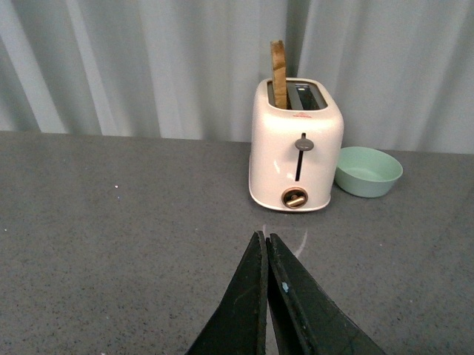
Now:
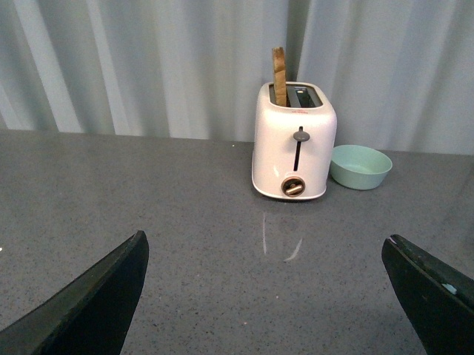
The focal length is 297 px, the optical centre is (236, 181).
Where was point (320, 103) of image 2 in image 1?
[324, 103]
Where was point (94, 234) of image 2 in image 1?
[73, 256]
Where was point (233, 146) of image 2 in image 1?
[229, 147]
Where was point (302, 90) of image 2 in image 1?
[304, 87]
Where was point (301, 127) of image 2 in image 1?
[303, 134]
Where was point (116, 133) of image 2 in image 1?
[103, 133]
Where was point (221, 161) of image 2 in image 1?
[216, 165]
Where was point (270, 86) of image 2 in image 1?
[269, 83]
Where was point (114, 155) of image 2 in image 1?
[100, 159]
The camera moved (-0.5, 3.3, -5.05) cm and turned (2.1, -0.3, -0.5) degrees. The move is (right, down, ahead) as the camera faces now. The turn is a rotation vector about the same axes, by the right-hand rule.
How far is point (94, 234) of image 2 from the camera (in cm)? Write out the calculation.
Match in image 1: (73, 256)
Lens distortion: small
Corrected for the turn = (73, 256) rotated by (-2.1, 0.3, 0.5) degrees = (73, 266)
Disparity in y = 266 - 234 = 32 px
Pixels from centre = 266 - 181 = 85 px
Depth = (focal length × move down - pixels from centre × move ahead) / disparity = (297 × 3.3 - 85 × (-5.05)) / 32 = (980.1 - (-429.25)) / 32 = 1409.35 / 32 = 44.0 cm
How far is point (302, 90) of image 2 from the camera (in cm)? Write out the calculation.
Match in image 1: (304, 87)
Lens distortion: small
Corrected for the turn = (304, 87) rotated by (-2.1, 0.3, 0.5) degrees = (306, 99)
Disparity in y = 99 - 90 = 9 px, too small to triangulate
Estimated depth ≈ 59.3 cm
